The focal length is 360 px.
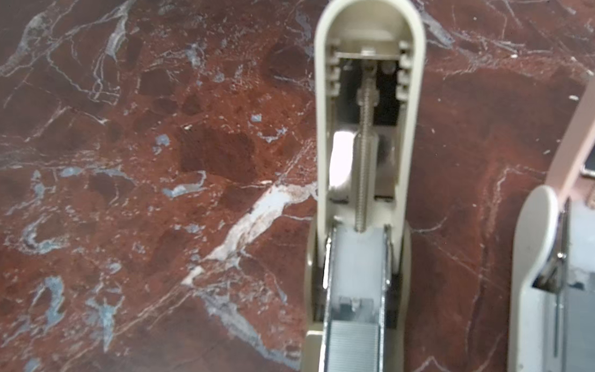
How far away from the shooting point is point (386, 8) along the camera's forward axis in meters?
0.071

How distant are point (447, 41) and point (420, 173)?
0.072m

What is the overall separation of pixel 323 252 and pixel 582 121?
0.074 metres

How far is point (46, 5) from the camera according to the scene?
212mm

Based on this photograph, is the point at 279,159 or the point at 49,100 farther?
the point at 49,100

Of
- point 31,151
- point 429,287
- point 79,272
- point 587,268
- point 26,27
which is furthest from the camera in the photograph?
point 26,27

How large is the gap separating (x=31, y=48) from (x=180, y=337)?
161 millimetres

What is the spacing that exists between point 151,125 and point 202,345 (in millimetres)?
88

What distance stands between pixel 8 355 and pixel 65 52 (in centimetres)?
13.1

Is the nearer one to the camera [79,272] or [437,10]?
[79,272]

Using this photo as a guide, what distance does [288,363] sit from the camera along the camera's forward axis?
10.5 centimetres

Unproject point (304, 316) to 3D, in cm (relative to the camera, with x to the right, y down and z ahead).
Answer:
(0.3, 3.8, 11.1)

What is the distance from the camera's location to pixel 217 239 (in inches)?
5.07

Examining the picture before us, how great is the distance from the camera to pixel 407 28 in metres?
0.071

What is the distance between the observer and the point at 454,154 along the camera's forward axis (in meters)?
0.133

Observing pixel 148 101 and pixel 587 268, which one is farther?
pixel 148 101

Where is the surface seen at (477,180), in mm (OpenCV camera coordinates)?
(66, -2, 126)

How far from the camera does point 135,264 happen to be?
129 millimetres

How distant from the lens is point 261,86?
163mm

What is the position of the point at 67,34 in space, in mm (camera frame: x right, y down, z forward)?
(-112, -71, 198)

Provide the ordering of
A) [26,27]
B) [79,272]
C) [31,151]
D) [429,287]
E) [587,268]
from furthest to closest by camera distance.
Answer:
[26,27], [31,151], [79,272], [429,287], [587,268]

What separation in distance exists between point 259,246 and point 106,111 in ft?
0.306

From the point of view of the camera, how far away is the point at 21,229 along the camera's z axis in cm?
14.2
